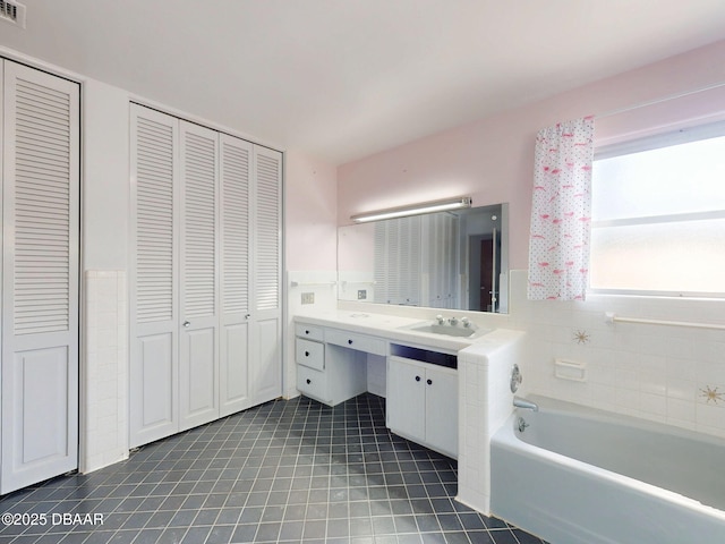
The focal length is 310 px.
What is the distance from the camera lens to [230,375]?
8.41 feet

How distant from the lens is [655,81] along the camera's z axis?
5.59 ft

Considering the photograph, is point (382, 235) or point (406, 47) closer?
point (406, 47)

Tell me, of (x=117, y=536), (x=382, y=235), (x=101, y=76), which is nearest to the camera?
(x=117, y=536)

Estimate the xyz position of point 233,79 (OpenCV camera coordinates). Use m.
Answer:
(-0.77, -1.16, 1.88)

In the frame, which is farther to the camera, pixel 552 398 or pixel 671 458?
pixel 552 398

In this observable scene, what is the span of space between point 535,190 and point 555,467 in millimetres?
1528

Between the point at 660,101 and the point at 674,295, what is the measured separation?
1.05 meters

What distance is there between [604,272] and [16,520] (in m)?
3.40

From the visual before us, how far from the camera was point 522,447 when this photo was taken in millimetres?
1507

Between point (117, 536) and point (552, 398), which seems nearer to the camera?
point (117, 536)

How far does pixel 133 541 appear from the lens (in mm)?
1392

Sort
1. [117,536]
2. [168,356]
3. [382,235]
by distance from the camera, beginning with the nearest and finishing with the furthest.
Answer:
[117,536]
[168,356]
[382,235]

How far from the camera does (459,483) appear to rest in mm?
1662

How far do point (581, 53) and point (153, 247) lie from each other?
281 cm

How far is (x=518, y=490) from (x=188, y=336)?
228cm

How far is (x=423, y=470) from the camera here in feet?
6.22

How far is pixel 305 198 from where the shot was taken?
309cm

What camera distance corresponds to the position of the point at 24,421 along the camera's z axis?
1.70 m

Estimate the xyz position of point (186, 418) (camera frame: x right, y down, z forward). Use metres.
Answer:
(-1.30, 1.09, 2.31)

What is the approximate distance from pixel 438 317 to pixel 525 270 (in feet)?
2.28

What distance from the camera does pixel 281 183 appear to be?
9.59ft

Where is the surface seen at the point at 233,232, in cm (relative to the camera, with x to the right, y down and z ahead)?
(-106, -32, 257)
